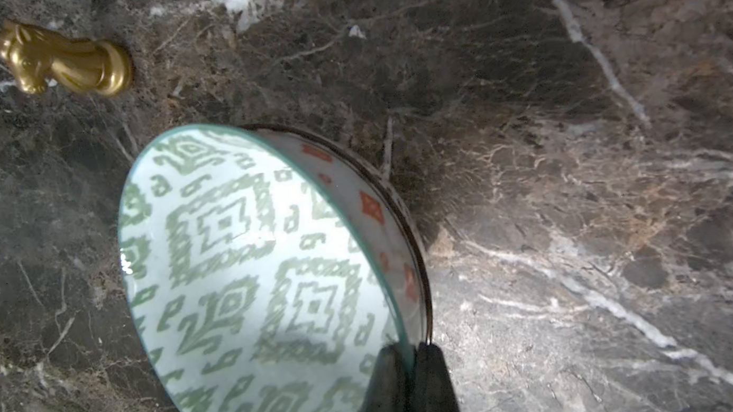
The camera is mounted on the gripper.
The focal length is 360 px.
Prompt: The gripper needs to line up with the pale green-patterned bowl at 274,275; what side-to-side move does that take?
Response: left by 5.8 cm

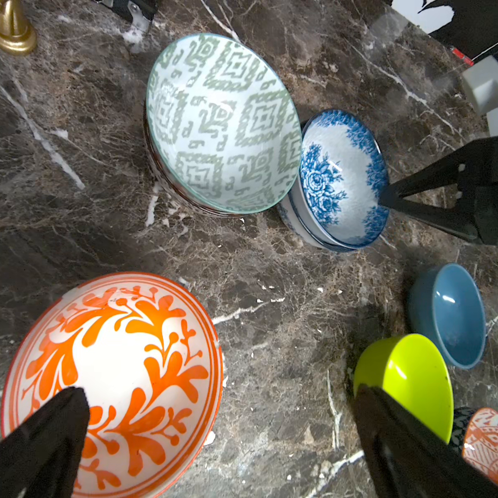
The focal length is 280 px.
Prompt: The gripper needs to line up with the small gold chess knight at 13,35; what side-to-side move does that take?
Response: left by 14.3 cm

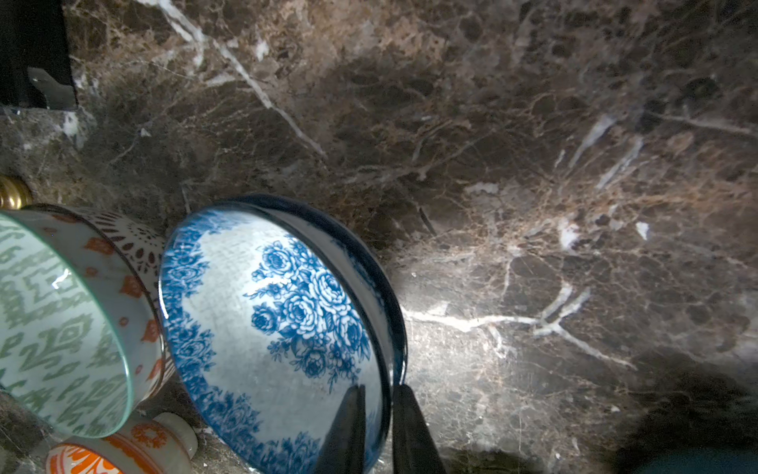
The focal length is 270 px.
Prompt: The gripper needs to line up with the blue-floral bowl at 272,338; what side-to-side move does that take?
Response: left by 6.0 cm

